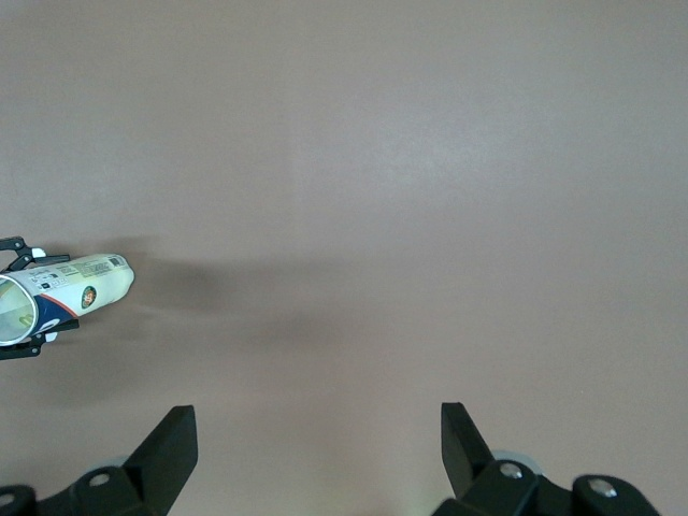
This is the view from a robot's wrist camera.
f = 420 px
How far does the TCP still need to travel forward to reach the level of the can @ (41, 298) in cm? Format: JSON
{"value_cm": 27}
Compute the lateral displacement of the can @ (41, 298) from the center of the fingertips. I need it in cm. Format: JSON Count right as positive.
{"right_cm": -30}
